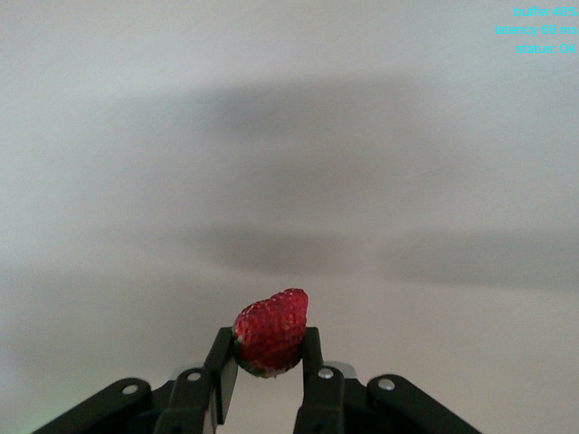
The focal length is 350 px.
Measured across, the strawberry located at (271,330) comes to 3 cm.
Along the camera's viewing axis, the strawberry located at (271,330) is 14 cm out.
